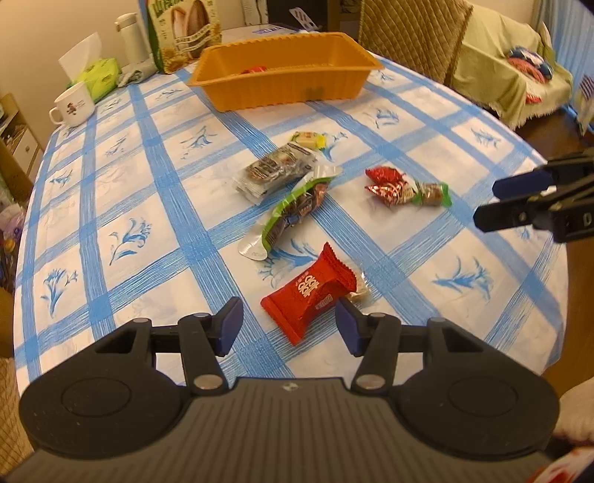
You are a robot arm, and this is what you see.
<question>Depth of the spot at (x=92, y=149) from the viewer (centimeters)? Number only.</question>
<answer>37.6</answer>
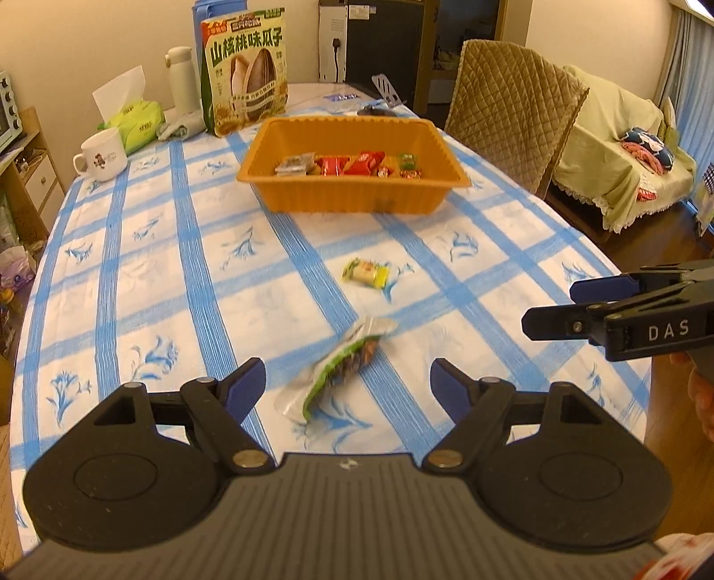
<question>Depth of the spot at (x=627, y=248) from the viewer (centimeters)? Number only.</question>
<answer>159.2</answer>
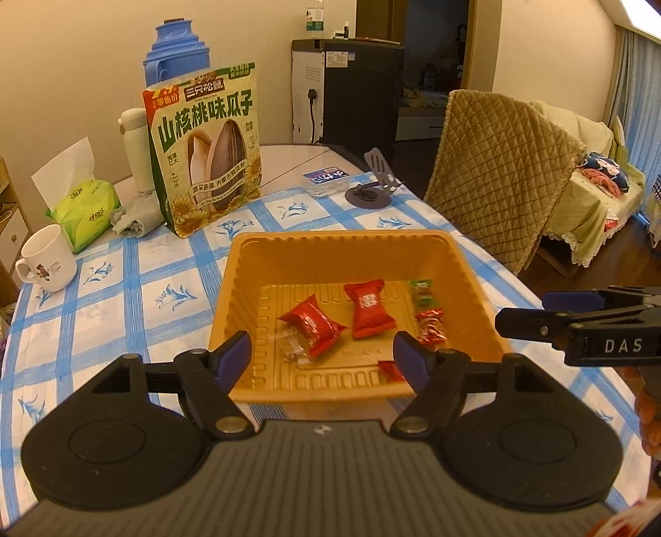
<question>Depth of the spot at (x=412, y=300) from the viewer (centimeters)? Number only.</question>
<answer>36.9</answer>
